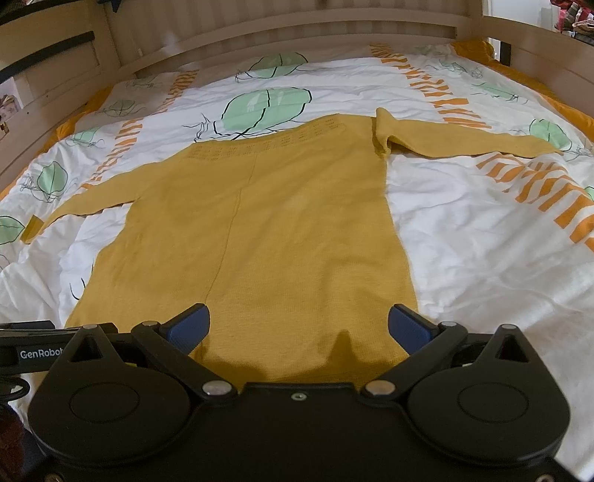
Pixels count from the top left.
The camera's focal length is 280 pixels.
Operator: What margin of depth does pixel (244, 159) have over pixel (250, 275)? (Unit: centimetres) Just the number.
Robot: 17.7
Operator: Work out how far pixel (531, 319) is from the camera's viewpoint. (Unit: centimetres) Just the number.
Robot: 13.1
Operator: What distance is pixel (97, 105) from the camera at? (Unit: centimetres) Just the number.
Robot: 82.7
